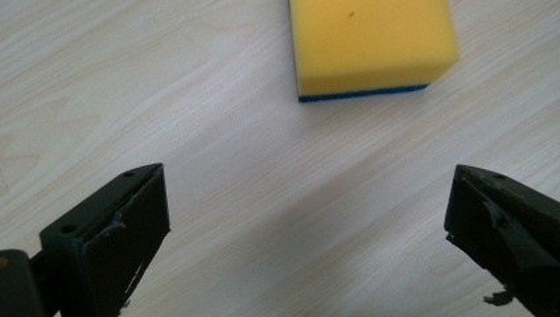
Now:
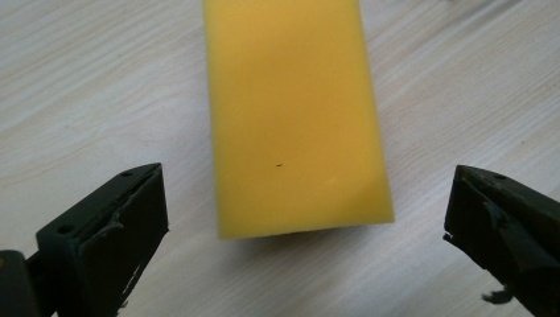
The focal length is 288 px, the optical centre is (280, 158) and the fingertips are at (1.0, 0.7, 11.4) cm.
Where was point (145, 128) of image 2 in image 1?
[219, 18]
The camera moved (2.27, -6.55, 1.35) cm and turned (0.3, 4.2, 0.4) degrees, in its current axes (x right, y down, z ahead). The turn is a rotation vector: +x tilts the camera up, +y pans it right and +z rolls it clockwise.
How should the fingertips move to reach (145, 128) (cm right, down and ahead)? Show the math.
Same point in image 1: (219, 18)
Lens distortion: small
Without the rotation = (219, 18) rotated by (-0.3, -4.2, -0.4) degrees = (196, 18)
Disparity in y = 18 - 128 = -110 px
Pixels from centre = 18 - 158 = -140 px
Depth = (focal length * move down - pixels from centre * move ahead) / disparity = (288 * (-6.55) - (-140) * 1.35) / (-110) = (-1886.4 - (-189)) / (-110) = -1697.4 / (-110) = 15.4 cm
Right of the camera = (x - centre x) * depth / focal length = (145 - 280) * 15.4 / 288 = -7.2 cm
Down from the camera = (y - centre y) * depth / focal length = (128 - 158) * 15.4 / 288 = -1.6 cm
Offset = (right, down, depth) - fingertips = (-7.2, -1.6, 15.4) - (1.0, 0.7, 11.4) = (-8.2, -2.3, 4.0) cm
Would closing now pinch that exact spot? no
